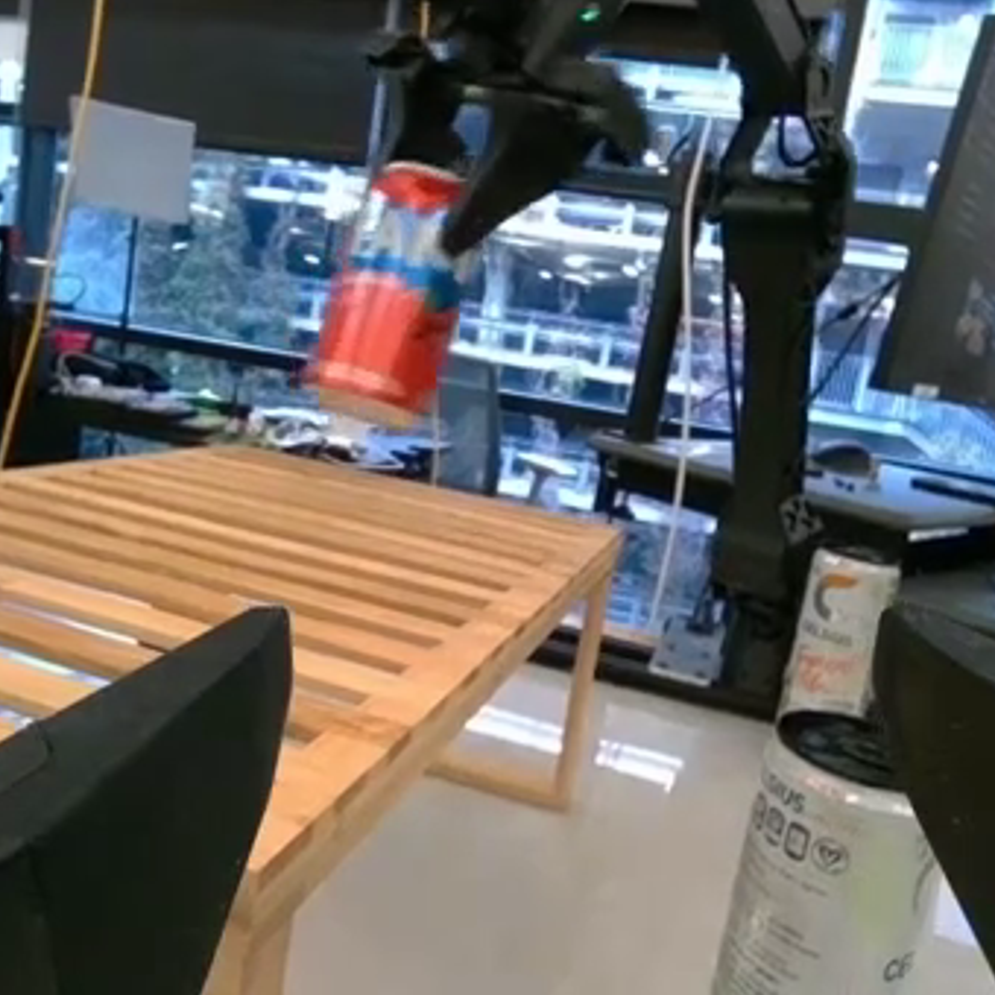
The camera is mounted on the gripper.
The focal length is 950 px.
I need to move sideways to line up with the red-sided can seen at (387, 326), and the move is 6 cm to the left.
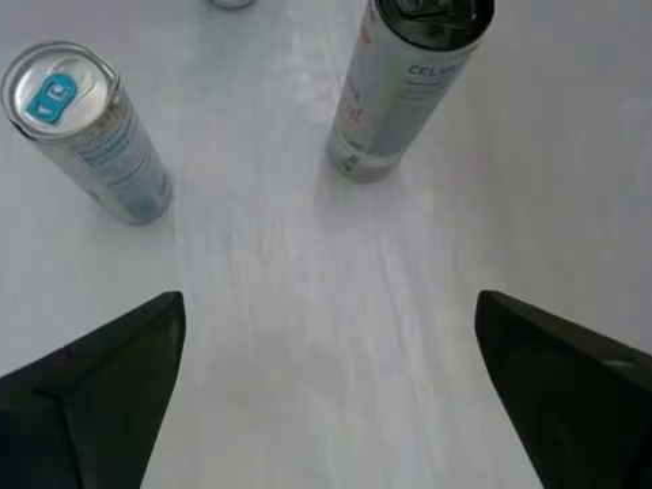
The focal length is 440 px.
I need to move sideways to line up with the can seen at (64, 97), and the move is 12 cm to the left.
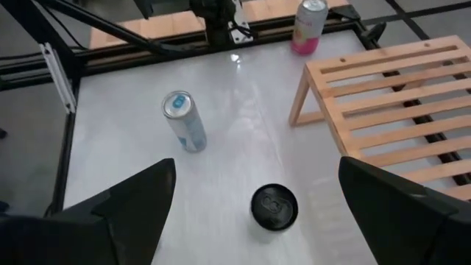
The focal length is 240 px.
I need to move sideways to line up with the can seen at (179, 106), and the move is 10 cm to the left.
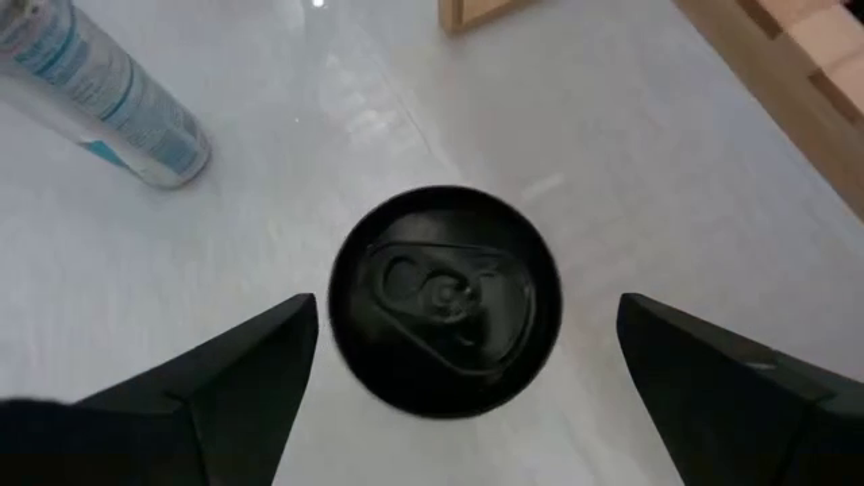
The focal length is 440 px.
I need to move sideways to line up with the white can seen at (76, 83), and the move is 16 cm to the left.
